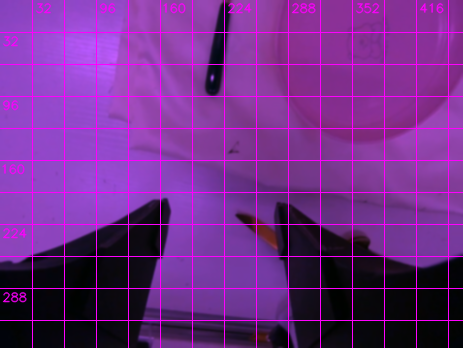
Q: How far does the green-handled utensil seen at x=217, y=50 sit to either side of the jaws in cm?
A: 0.9 centimeters to the left.
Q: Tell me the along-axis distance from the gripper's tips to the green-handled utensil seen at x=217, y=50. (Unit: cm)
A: 18.5 centimeters.
